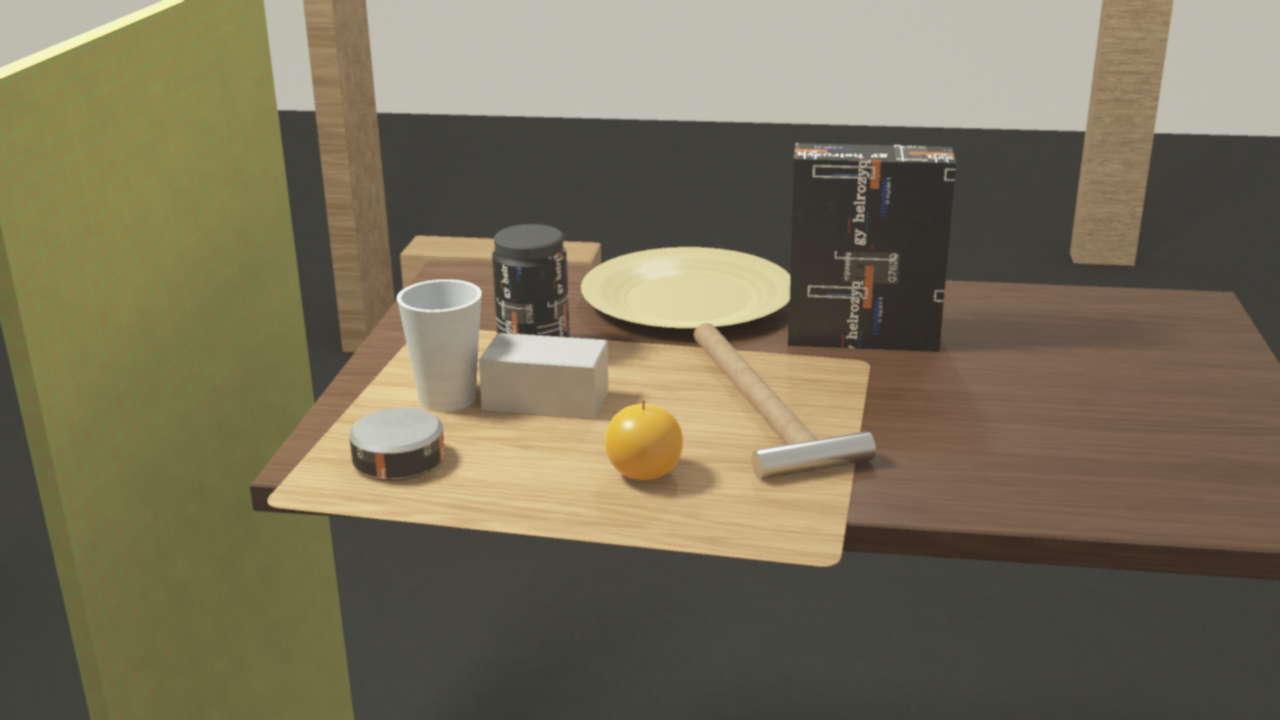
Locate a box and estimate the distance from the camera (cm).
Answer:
(870, 246), 143.5 cm

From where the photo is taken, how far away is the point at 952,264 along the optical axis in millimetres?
4269

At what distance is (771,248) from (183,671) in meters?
3.115

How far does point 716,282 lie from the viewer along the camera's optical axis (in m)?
1.654

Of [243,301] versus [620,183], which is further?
[620,183]

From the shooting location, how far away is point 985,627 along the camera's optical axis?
2.574 metres

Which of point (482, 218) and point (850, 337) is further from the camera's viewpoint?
point (482, 218)

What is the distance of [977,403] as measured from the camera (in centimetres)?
136.5

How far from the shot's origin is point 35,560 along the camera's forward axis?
2.820 meters

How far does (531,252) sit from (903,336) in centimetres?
40.7

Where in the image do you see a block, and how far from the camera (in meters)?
(544, 376), 1.331 meters

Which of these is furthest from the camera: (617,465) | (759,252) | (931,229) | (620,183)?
(620,183)

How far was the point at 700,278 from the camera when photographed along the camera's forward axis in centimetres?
166.7

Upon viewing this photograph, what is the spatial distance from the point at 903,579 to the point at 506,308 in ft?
5.011

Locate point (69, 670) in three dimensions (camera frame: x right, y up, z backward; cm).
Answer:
(-103.1, -56.1, -249.1)

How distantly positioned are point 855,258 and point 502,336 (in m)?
0.378

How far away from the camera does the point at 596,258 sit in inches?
113.34

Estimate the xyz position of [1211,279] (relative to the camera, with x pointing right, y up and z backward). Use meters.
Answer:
(1.712, 0.241, -4.131)

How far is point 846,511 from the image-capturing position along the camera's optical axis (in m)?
1.182
